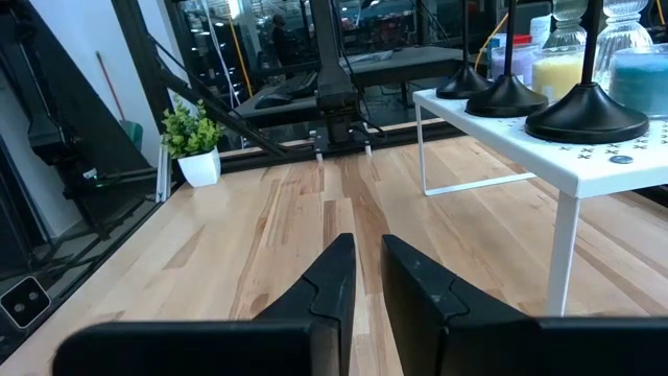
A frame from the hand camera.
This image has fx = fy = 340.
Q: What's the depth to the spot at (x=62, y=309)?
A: 40.3cm
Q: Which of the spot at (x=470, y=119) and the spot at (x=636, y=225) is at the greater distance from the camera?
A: the spot at (x=636, y=225)
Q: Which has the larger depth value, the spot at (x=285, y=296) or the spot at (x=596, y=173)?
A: the spot at (x=596, y=173)
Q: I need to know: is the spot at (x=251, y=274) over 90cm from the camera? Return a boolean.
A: false
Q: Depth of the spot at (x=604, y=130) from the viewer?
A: 20.5cm
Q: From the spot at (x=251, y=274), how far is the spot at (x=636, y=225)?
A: 45.0cm
